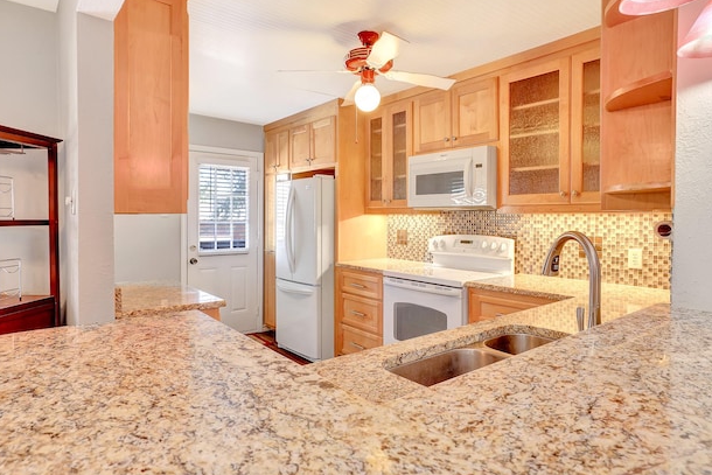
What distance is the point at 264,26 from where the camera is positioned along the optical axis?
2299 millimetres

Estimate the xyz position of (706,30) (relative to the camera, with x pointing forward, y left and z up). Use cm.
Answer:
(100, -83, 49)

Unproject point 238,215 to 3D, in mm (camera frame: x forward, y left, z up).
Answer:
(4574, 1244, 236)

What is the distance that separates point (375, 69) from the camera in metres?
2.36

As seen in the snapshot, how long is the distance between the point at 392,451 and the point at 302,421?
0.13 meters

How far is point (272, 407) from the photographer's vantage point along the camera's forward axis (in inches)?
23.3

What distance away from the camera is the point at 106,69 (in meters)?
1.46

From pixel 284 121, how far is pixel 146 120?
9.17ft

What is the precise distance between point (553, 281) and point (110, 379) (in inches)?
97.5

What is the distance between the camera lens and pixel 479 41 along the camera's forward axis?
2.48 meters

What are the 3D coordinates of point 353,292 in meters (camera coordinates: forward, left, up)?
(3.56, 0.02, -0.45)

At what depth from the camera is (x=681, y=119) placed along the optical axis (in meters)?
1.24

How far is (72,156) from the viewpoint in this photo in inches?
61.4

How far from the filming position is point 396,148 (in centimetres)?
356

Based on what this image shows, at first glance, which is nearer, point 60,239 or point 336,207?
point 60,239

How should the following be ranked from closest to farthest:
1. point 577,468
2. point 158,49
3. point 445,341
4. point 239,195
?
point 577,468
point 445,341
point 158,49
point 239,195

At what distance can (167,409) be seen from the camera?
0.59 meters

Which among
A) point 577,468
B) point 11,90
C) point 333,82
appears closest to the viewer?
point 577,468

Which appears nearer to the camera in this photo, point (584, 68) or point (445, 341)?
point (445, 341)

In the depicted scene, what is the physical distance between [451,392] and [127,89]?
5.30 feet

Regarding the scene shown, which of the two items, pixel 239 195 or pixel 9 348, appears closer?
pixel 9 348

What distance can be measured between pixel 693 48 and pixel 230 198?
407 centimetres

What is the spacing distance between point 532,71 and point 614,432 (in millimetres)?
2553
